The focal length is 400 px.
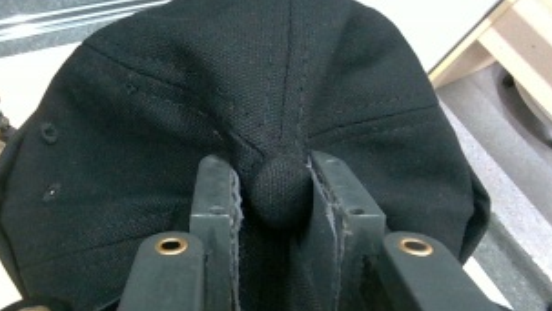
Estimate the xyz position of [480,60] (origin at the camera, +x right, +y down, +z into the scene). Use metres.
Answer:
(0.818, -0.383, 1.693)

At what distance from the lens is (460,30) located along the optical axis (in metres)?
1.377

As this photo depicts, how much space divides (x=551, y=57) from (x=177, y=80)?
1428mm

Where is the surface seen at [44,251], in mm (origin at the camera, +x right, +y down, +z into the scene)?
(-78, 33, 125)

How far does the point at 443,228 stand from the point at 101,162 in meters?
0.114

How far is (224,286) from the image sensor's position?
7.7 centimetres

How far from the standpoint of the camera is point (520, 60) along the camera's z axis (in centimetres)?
131.4

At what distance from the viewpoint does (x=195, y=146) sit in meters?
0.114

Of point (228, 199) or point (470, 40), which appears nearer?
point (228, 199)

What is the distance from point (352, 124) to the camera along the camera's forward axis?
0.422 ft

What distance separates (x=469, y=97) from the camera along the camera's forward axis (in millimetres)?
1739

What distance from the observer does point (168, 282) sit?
0.196 ft

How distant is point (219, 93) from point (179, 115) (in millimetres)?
16

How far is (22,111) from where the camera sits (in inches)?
16.60

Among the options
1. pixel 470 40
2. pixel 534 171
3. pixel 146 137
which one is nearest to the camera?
pixel 146 137

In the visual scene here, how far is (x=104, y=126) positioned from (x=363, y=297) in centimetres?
9.7

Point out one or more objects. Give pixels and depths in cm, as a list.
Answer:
- crown (214,77): 10.8 cm
- top button (281,188): 9.4 cm

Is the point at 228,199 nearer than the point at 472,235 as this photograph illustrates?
Yes
